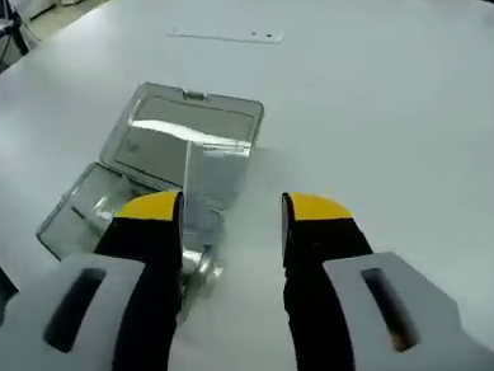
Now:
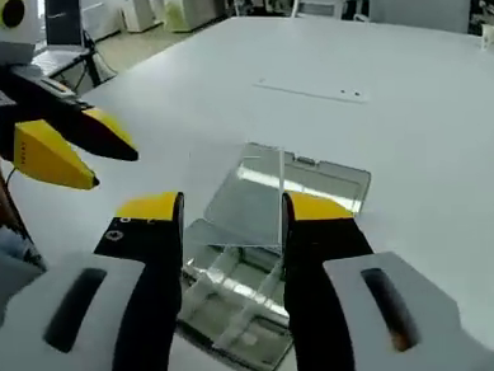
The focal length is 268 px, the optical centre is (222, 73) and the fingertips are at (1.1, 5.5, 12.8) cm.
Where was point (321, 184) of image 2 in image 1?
[214, 121]
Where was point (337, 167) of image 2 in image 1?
[226, 99]
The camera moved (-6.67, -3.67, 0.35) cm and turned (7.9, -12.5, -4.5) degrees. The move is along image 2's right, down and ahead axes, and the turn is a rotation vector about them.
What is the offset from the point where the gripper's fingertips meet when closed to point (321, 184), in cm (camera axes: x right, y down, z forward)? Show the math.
Match in image 1: (214, 121)
Lens distortion: too large to triangulate
Depth by eye: about 26.6 cm
Right of the camera: about 11.0 cm
Down from the camera: about 12.4 cm
Offset = (right, down, depth) - fingertips = (11.0, 12.4, 26.6) - (1.1, 5.5, 12.8) = (9.9, 6.9, 13.8) cm
Between the fingers? no
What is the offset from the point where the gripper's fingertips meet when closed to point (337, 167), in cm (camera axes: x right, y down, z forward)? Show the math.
Match in image 1: (226, 99)
Lens distortion: too large to triangulate
Depth by eye: about 27.6 cm
Right of the camera: about 13.2 cm
Down from the camera: about 10.7 cm
Offset = (right, down, depth) - fingertips = (13.2, 10.7, 27.6) - (1.1, 5.5, 12.8) = (12.1, 5.2, 14.8) cm
Between the fingers? no
